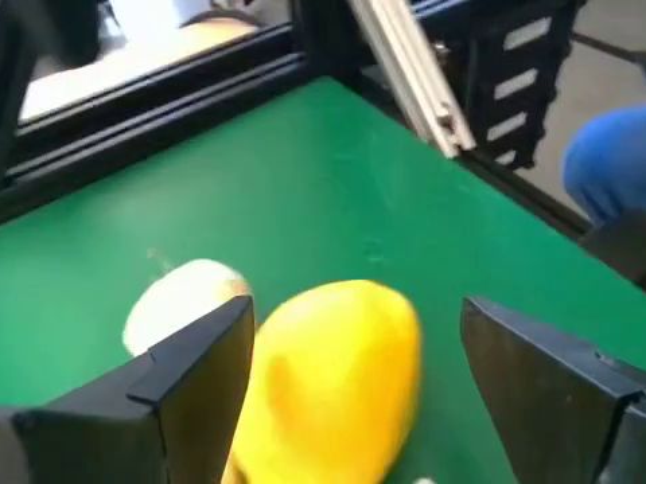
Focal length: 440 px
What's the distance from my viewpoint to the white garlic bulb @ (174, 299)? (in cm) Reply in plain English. Around 12.8 centimetres.
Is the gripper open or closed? The gripper is open.
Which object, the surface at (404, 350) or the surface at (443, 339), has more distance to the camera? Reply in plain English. The surface at (443, 339) is further away.
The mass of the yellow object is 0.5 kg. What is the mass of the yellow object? 0.5 kg
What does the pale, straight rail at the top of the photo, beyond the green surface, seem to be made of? It seems to be made of metal.
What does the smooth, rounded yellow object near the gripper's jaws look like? A mango
